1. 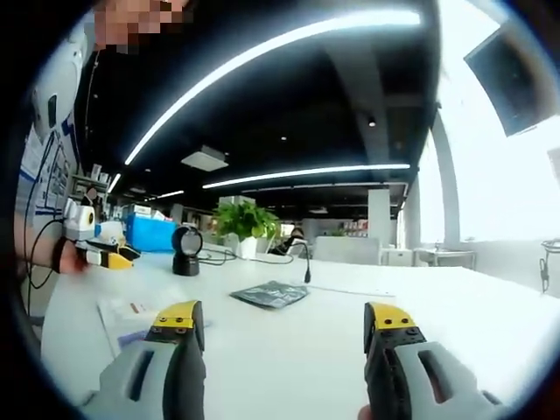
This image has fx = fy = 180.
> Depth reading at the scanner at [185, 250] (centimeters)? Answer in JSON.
{"answer_cm": 43.5}
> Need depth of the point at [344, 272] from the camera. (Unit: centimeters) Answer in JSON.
{"answer_cm": 70.5}
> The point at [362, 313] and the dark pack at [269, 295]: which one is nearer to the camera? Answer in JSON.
{"answer": "point at [362, 313]"}
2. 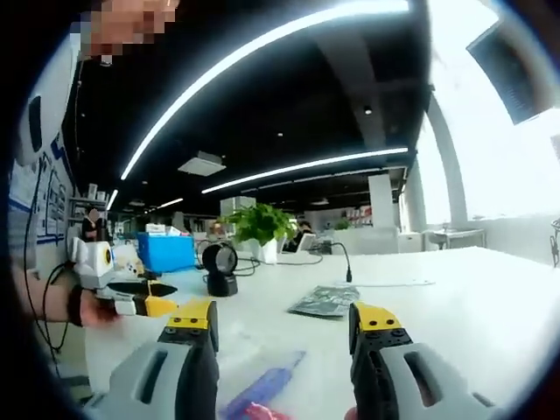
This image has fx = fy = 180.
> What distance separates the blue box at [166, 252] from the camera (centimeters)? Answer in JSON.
{"answer_cm": 58.6}
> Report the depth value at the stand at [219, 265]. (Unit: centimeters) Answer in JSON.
{"answer_cm": 41.5}
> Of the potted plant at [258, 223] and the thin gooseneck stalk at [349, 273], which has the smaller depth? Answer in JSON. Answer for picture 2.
{"answer": "thin gooseneck stalk"}
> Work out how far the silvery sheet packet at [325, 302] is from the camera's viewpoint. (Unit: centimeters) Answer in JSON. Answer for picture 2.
{"answer_cm": 35.5}
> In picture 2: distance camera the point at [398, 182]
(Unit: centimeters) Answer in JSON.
{"answer_cm": 527.2}
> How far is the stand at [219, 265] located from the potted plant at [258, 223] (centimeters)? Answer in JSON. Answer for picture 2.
{"answer_cm": 50.4}
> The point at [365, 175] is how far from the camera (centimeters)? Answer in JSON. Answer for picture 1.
{"answer_cm": 455.2}
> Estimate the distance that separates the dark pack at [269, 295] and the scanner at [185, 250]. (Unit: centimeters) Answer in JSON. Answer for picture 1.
{"answer_cm": 25.9}
